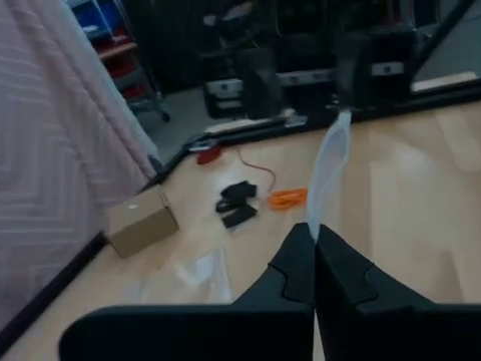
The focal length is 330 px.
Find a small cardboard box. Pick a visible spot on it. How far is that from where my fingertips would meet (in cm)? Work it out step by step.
Where the fingertips would meet: pixel (315, 240), depth ≈ 11.0 cm
Small cardboard box: pixel (141, 217), depth ≈ 52.7 cm
Forward = object depth − fingertip depth = 52.7 − 11.0 = 41.7 cm
Right of the fingertips ≈ -24.5 cm
Down from the fingertips ≈ 3.6 cm
Distance = √(forward² + right² + down²) = √(41.7² + (-24.5)² + 3.6²) = 48.5 cm
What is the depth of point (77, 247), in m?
1.175
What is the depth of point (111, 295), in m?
0.463
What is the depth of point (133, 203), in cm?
58.6
